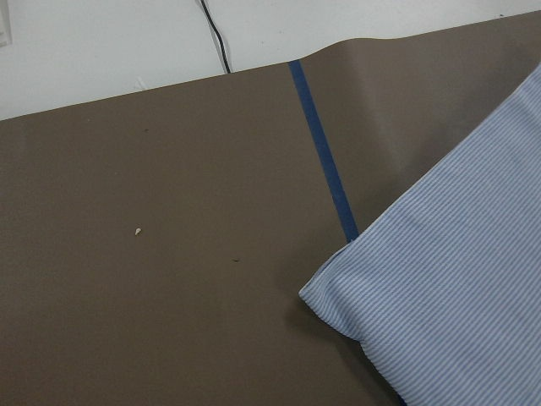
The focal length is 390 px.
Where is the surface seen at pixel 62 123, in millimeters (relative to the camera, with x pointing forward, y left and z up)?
(324, 172, 67)

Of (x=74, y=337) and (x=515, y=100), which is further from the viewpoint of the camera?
(x=515, y=100)

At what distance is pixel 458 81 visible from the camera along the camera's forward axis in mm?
336

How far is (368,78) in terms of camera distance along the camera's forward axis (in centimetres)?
33.4

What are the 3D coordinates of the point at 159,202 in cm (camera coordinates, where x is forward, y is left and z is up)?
(29.9, 8.5, 0.2)

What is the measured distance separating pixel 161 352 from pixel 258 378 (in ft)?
0.217

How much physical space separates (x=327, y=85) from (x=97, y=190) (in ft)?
0.672

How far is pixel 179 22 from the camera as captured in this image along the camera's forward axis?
0.496m

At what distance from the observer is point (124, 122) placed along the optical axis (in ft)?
1.064

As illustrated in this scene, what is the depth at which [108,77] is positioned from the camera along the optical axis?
466 millimetres

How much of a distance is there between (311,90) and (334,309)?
0.181 m

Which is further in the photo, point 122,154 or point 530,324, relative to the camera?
point 122,154

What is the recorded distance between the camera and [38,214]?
297mm

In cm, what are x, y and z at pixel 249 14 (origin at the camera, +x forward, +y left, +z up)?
(50.0, 2.7, 24.2)

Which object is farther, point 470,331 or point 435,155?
point 435,155

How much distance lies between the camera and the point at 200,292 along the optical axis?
0.902ft

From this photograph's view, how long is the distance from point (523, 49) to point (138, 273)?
1.236 ft

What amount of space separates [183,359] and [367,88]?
0.254 m

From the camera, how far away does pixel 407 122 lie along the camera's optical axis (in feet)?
1.053

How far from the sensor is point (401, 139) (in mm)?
315

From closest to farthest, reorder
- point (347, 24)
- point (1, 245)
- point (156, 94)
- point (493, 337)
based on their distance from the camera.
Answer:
point (493, 337)
point (1, 245)
point (156, 94)
point (347, 24)

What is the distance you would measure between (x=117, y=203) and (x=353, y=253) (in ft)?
0.588

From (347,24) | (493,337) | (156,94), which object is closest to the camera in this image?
(493,337)
